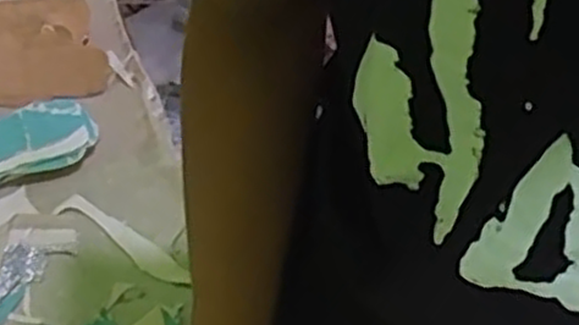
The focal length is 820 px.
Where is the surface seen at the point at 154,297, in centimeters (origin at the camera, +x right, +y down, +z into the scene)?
(-11.0, 10.9, 67.2)

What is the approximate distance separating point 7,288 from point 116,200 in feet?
0.393

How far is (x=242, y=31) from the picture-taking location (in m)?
0.475

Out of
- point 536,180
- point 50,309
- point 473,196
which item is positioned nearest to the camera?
point 536,180

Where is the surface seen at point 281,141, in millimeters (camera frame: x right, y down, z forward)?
(-5, -13, 491)

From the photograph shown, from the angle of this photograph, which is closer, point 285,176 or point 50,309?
point 285,176

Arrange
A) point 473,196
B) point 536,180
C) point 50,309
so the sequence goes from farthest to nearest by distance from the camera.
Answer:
1. point 50,309
2. point 473,196
3. point 536,180

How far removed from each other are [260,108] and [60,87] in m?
0.396

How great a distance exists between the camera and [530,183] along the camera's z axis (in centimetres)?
28.5

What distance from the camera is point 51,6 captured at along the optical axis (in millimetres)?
823

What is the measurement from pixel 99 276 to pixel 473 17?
488 mm

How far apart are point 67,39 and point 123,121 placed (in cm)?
11.5

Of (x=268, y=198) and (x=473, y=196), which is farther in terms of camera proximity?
(x=268, y=198)

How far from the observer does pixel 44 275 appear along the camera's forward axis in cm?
67.8

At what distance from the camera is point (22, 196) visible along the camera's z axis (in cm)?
72.0

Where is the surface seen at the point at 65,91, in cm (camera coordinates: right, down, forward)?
(-22.6, -7.2, 81.9)

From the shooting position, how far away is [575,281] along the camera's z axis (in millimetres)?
301

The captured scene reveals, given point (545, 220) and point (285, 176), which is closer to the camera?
point (545, 220)

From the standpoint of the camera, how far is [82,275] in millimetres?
681

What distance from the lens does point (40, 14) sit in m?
0.819

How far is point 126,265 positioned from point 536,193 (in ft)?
1.536

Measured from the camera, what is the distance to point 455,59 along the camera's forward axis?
28.8cm

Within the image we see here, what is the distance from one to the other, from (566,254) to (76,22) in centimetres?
64.0
